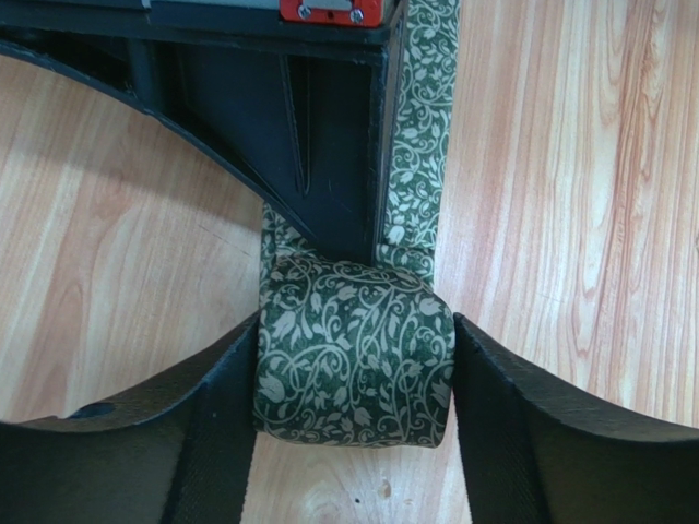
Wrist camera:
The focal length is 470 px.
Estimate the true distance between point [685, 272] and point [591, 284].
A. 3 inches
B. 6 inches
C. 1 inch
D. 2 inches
D
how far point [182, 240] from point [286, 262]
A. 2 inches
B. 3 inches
A
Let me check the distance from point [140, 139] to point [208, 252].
2 inches
